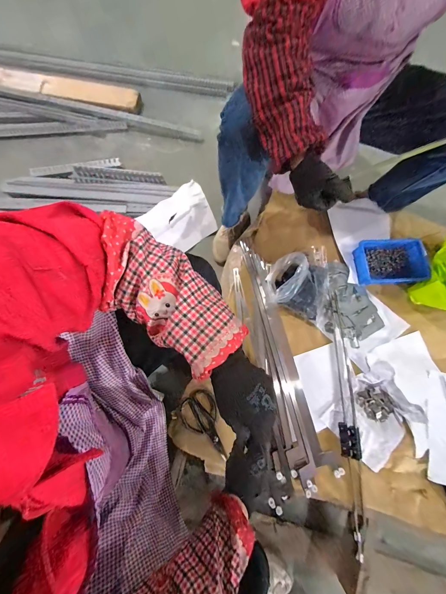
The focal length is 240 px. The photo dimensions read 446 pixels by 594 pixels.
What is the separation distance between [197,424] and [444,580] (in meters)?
0.809

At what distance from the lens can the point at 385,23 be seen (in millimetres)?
425

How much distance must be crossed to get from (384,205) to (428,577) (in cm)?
109.6

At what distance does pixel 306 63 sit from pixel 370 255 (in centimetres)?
56.1

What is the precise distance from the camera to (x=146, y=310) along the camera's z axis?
0.284m

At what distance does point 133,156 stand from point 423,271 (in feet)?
3.569

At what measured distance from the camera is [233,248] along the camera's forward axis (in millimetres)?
780

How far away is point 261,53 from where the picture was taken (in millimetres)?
390

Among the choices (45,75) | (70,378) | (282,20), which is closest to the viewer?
(70,378)

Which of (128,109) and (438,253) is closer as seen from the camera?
(438,253)

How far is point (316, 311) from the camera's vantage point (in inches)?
26.97

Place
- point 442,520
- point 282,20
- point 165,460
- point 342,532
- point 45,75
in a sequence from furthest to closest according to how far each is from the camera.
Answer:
point 45,75 > point 342,532 > point 442,520 > point 165,460 > point 282,20

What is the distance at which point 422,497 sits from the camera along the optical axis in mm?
609

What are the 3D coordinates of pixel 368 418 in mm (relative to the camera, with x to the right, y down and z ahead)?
(411, 345, 665)

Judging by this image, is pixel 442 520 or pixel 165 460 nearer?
pixel 165 460

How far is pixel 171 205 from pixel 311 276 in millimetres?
531

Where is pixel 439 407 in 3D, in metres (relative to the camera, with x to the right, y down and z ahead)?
(0.610, 0.313, 0.663)

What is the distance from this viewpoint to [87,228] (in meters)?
0.264

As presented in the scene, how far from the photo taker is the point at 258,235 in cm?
75.6

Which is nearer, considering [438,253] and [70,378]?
[70,378]

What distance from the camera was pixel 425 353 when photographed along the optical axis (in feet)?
2.260

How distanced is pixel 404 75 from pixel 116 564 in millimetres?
1115

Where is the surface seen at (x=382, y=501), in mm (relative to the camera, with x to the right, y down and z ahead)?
(413, 529, 608)
